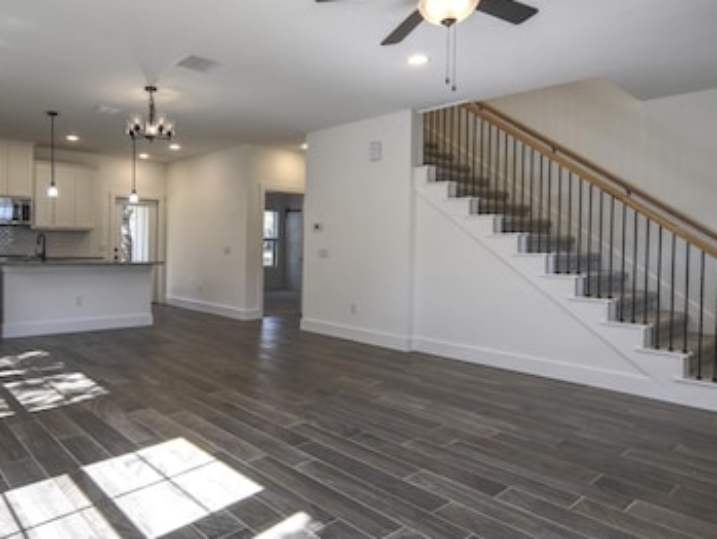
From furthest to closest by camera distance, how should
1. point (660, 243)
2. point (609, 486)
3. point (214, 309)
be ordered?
point (214, 309)
point (660, 243)
point (609, 486)

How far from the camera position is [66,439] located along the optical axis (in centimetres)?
280

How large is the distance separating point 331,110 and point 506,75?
6.14 feet

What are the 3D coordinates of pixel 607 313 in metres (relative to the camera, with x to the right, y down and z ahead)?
(2.04, 0.35, 4.98)

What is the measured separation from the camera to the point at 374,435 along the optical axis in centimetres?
334

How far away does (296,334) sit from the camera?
6777mm

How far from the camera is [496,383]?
4.87 meters

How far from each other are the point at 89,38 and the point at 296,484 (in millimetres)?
3386

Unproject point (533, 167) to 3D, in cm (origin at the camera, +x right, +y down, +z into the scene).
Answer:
(196, -124, 655)

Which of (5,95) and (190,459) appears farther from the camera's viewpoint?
(5,95)

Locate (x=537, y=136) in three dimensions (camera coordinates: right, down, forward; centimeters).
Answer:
(182, -145, 592)

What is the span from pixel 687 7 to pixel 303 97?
3091 millimetres

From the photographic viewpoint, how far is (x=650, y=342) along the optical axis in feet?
16.1

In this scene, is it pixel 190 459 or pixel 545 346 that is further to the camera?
pixel 545 346

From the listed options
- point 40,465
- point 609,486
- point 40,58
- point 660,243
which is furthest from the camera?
point 660,243

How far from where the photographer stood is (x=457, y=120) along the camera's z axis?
7015 millimetres

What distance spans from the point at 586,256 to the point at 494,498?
3.93 m

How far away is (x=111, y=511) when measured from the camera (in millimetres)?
2137

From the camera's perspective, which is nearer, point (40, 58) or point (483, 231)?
point (40, 58)

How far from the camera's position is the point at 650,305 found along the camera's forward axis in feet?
19.1

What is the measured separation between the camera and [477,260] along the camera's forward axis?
5685 mm

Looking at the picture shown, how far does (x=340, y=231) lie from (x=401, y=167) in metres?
1.18

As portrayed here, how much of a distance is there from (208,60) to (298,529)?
139 inches
